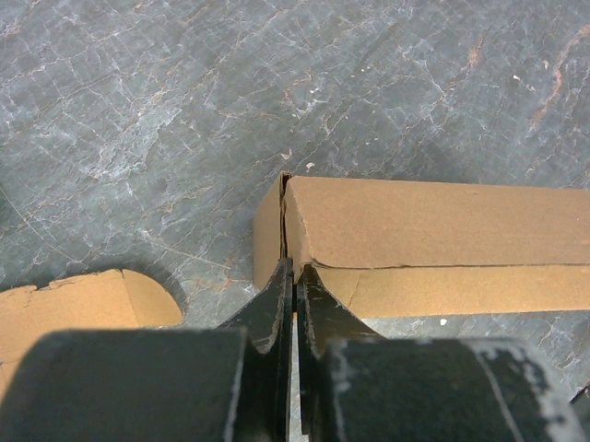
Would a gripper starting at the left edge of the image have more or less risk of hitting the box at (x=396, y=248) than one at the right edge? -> less
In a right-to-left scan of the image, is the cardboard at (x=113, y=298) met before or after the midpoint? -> after
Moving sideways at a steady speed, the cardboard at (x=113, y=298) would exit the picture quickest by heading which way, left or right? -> left
